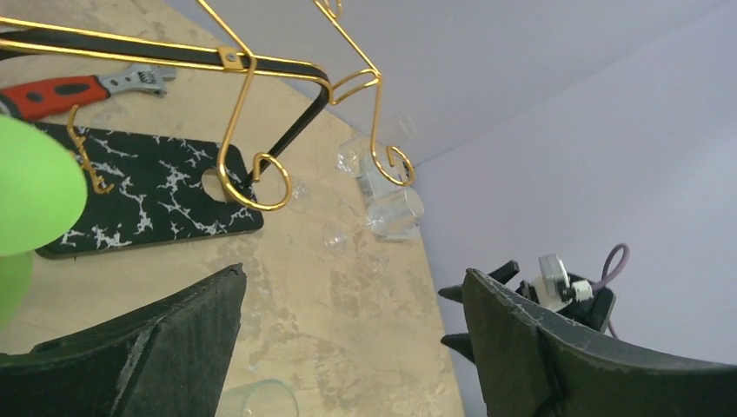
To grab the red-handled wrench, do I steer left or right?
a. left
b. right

a.

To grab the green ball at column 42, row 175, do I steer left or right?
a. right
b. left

b.

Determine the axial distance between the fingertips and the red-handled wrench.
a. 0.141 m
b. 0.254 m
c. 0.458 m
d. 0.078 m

b.

